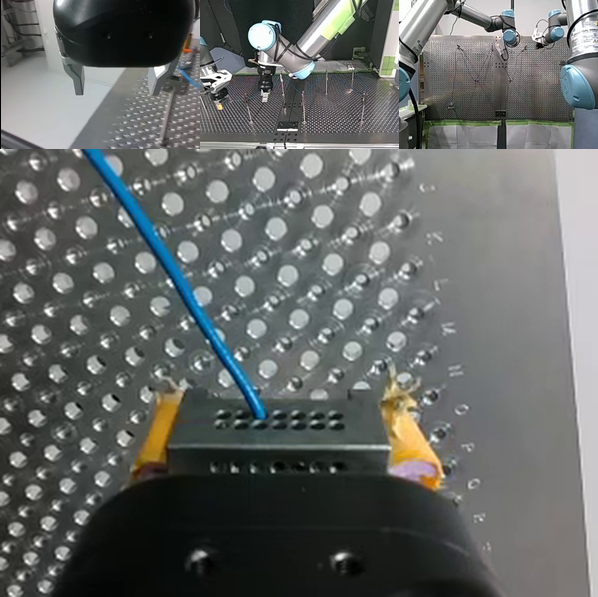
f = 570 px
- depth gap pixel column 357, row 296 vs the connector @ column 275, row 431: 0.14 m
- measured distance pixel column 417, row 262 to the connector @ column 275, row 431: 0.16 m
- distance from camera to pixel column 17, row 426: 0.29 m
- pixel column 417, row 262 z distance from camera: 0.25 m
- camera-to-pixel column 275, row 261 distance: 0.25 m
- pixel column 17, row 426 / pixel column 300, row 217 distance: 0.18 m
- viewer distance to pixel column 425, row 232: 0.24 m
